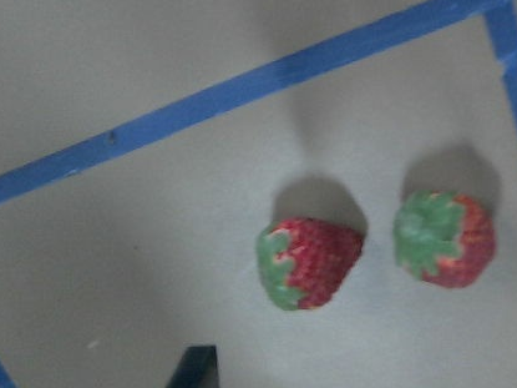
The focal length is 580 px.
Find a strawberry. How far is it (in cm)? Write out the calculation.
Position in the image: (305, 255)
Edges: (259, 263), (353, 263)
Size in the image = 353 − 259 = 94 px
Actual size ≈ 3.1 cm
Distance from the camera = focal length × actual size ÷ size in the image = 580 × 3.1 ÷ 94 = 19.1 cm
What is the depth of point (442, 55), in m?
0.184
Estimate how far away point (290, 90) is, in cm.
19.3
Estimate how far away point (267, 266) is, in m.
0.187
